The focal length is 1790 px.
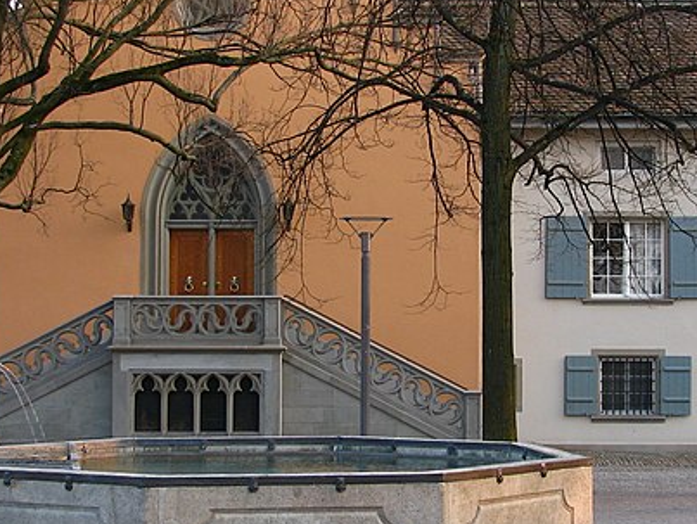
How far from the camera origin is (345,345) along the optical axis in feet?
89.7

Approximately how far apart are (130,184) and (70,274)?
1786 mm

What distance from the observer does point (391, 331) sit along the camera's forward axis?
29584 millimetres

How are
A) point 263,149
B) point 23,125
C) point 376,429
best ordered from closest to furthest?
point 263,149, point 23,125, point 376,429

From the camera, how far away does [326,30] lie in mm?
16429

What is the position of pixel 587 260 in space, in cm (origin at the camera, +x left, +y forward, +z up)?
(-393, 2925, 3)

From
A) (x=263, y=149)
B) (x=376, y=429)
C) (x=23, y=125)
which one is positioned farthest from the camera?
(x=376, y=429)

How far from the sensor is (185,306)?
2738 centimetres

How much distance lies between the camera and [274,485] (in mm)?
10203

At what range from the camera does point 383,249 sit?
29.7m

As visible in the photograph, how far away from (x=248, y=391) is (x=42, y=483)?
17.2 m

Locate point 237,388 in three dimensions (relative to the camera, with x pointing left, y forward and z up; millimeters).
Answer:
(1684, 27370, -1926)

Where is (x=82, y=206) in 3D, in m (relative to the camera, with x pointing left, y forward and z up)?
(4.39, 29.76, 0.91)

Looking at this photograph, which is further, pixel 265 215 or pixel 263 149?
pixel 265 215

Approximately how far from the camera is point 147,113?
29.8m

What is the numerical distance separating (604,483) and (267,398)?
627 cm

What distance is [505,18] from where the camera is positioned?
13.1 m

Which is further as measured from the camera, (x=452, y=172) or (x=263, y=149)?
(x=452, y=172)

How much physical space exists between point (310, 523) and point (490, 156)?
4.00 metres

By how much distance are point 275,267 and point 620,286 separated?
5.74 m

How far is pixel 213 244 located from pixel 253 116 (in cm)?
224

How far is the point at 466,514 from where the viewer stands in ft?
34.5
